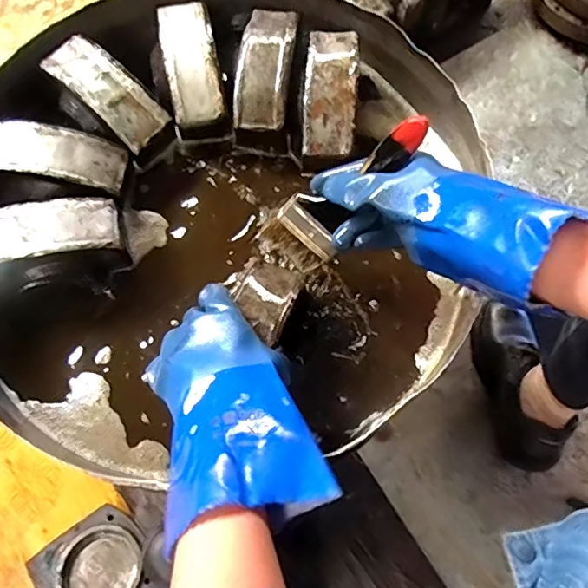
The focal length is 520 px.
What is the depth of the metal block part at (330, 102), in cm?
59.0
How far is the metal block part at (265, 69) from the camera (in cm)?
60.6
